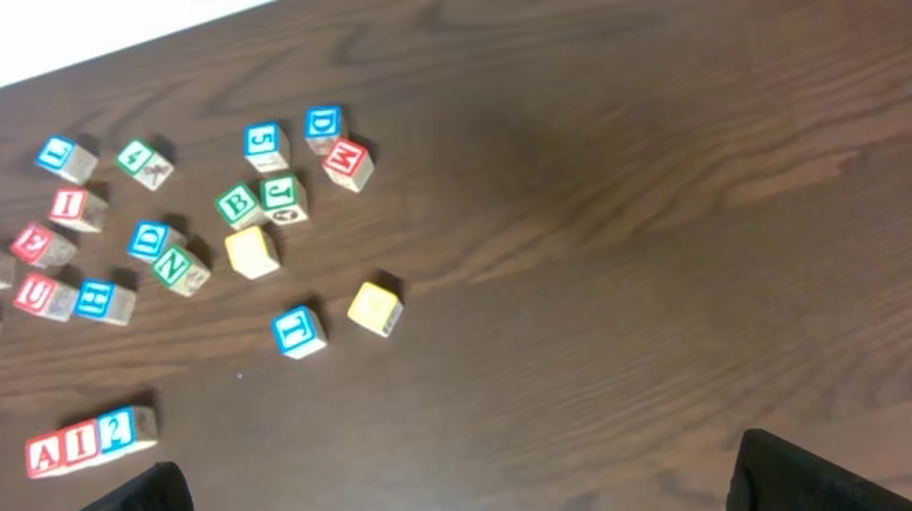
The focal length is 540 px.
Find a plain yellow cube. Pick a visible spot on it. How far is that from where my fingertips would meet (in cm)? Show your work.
Where the fingertips would meet: pixel (442, 492), depth ≈ 9.5 cm
Plain yellow cube: pixel (376, 308), depth ≈ 42.1 cm
Forward = object depth − fingertip depth = 42.1 − 9.5 = 32.6 cm
Right of the fingertips ≈ -5.2 cm
Down from the fingertips ≈ -2.5 cm
Straight-line distance = √(forward² + right² + down²) = √(32.6² + (-5.2)² + (-2.5)²) = 33.1 cm
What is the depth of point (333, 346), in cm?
44.8
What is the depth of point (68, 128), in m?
0.534
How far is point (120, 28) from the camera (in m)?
0.534
